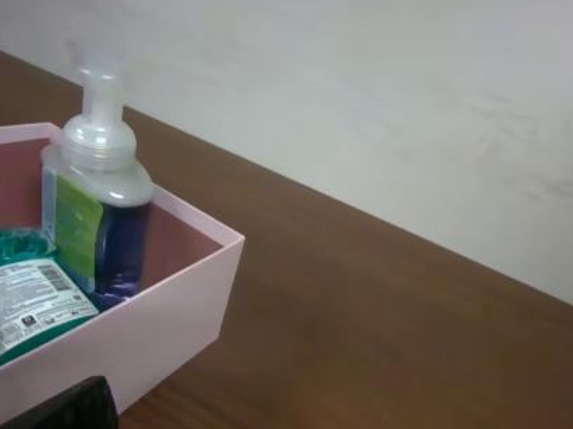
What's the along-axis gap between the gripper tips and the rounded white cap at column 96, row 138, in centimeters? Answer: 20.3
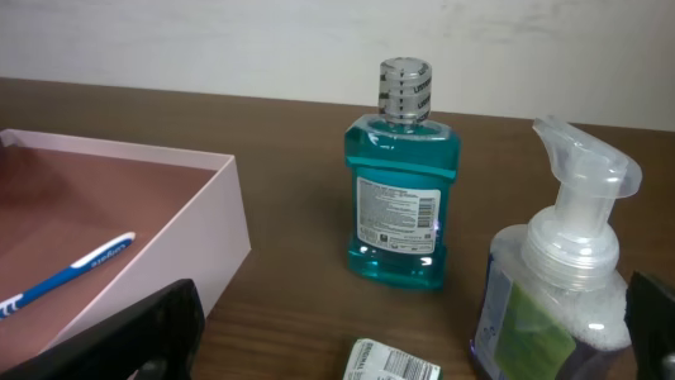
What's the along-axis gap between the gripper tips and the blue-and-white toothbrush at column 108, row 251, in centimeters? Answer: 19.3
